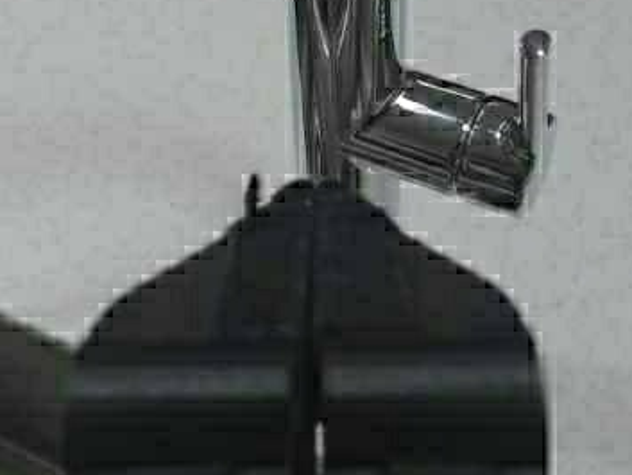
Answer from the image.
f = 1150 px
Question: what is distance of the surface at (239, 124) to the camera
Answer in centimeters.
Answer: approx. 63.2 centimeters

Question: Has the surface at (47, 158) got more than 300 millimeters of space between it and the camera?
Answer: yes

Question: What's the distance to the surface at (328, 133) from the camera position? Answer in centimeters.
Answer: approx. 38.1 centimeters

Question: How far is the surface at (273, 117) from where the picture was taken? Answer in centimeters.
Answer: approx. 63.9 centimeters

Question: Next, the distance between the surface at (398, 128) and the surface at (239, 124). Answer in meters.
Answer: approx. 0.267 meters

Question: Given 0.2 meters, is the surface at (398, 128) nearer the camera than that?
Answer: no

